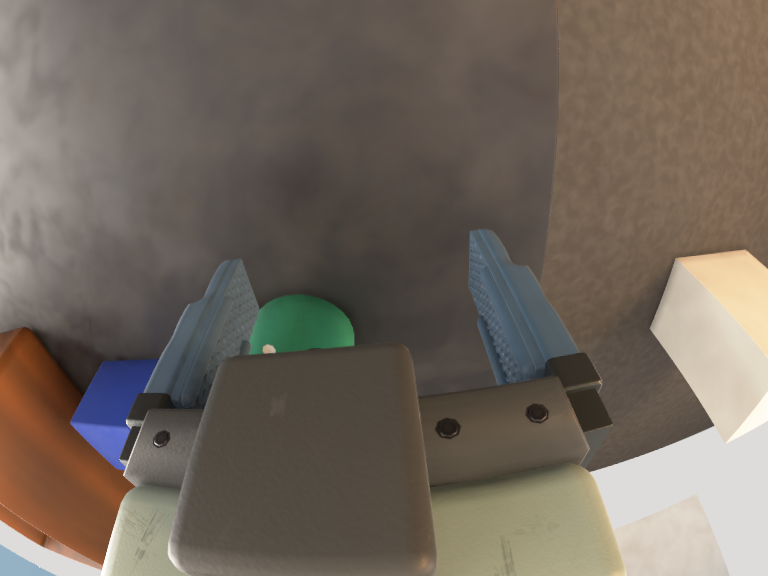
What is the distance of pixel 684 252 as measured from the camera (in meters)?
1.116

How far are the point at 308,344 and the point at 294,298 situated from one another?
0.114 feet

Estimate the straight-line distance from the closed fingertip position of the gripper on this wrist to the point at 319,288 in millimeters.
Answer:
45

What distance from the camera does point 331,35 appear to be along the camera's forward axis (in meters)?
0.125

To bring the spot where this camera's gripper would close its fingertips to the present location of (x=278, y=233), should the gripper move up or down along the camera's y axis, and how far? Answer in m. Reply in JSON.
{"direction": "up", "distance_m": 0.019}

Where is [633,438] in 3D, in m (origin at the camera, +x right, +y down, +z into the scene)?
(1.627, 0.982, 1.946)

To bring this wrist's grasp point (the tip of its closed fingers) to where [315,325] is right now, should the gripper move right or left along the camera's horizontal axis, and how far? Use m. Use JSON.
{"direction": "left", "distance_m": 0.022}

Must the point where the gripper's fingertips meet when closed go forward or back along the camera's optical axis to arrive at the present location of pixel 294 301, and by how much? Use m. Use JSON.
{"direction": "forward", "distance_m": 0.035}

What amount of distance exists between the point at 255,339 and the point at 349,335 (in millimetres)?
51

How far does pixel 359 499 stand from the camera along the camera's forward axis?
0.119 ft

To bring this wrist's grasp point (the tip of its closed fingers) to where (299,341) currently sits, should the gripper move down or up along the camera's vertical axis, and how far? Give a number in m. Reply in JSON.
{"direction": "down", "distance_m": 0.032}

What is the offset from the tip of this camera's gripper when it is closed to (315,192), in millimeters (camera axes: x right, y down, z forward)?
(-20, -36, 7)

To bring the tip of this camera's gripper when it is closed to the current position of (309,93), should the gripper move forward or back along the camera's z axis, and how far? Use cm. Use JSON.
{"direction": "back", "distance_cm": 1.9}

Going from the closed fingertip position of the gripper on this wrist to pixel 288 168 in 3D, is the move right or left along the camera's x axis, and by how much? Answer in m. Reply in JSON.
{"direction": "left", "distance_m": 0.031}

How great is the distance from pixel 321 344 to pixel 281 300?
0.126ft

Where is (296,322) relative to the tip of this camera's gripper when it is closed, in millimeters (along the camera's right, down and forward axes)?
(-31, 24, 22)

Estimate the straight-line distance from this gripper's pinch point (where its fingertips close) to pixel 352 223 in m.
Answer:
0.029

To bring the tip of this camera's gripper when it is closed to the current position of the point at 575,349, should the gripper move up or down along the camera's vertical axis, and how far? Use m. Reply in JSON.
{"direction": "down", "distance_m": 0.023}

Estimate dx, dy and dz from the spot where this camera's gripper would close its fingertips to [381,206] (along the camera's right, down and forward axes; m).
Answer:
(0.010, -0.031, 0.013)

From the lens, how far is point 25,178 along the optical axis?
0.140 m
